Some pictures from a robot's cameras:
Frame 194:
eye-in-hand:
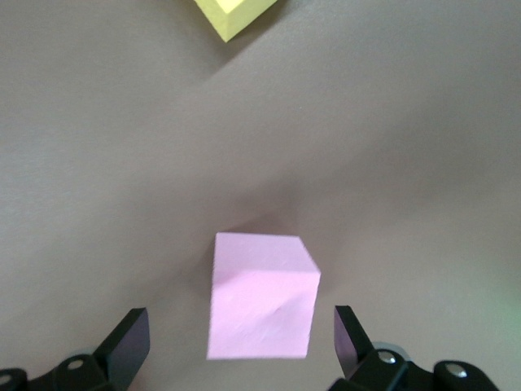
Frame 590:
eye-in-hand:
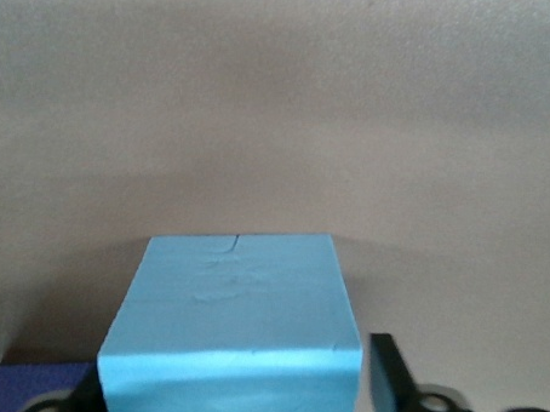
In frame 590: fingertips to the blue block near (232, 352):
60 millimeters
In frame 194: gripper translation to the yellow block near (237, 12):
left: 1 millimeter / up: 148 millimeters / forward: 3 millimeters
